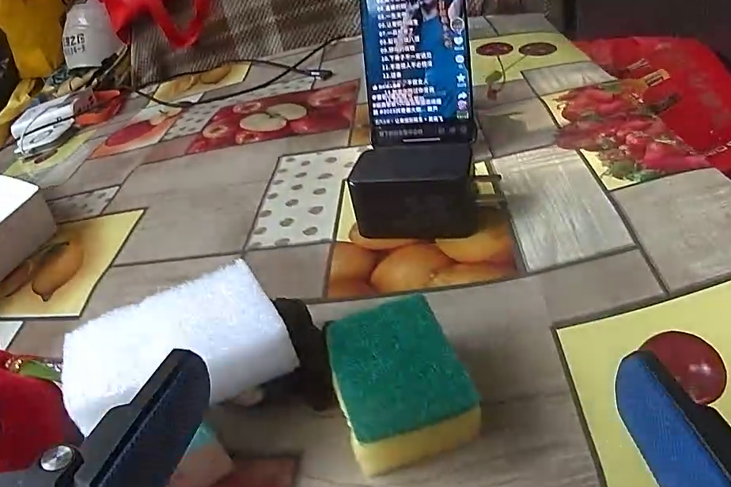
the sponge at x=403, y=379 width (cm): 4
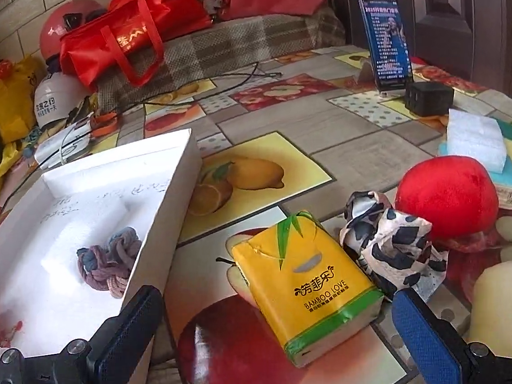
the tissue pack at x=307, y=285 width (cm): 5
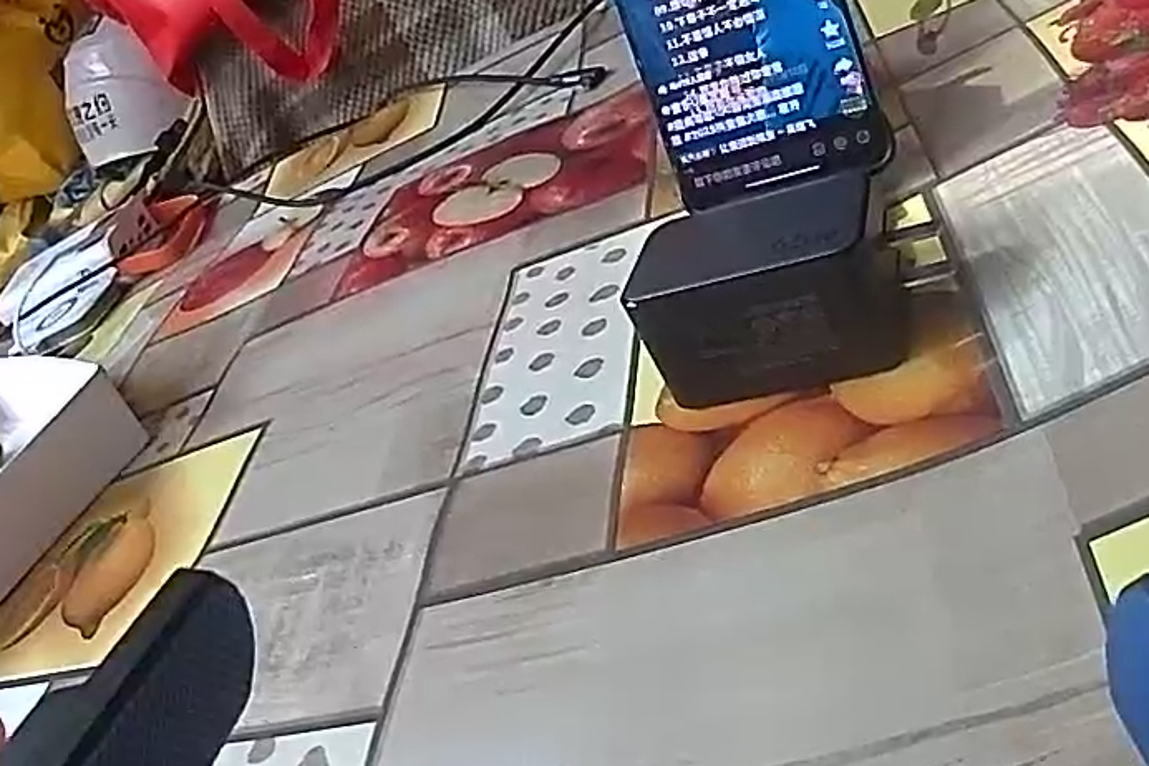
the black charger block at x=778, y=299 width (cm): 7
